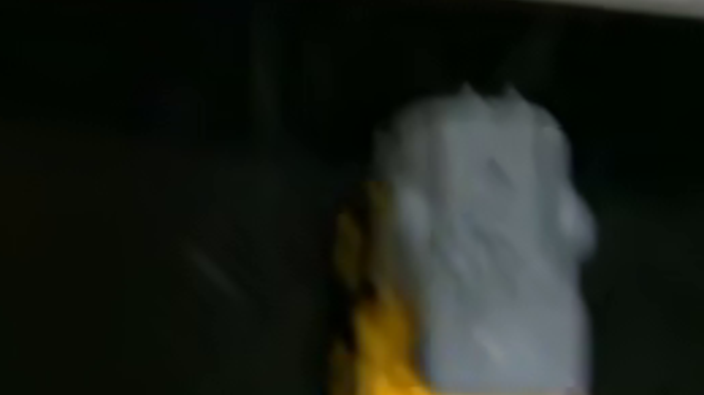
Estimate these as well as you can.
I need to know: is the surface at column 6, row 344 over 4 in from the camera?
yes
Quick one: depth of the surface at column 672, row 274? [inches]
Depth: 12.3 in.
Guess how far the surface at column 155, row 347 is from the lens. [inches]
Around 10.7 in.
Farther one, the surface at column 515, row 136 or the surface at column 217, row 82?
The surface at column 217, row 82 is the farther one.
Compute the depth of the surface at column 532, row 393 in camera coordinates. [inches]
Roughly 8.6 in.
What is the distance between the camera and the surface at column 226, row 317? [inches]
It's about 11.0 in away.
